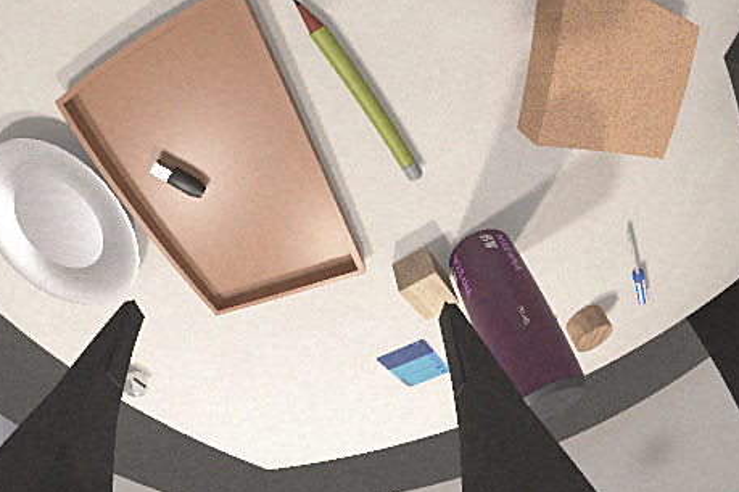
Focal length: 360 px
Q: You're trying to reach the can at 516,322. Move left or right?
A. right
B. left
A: A
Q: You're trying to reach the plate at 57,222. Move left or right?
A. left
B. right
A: A
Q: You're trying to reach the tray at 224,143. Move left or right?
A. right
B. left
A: B
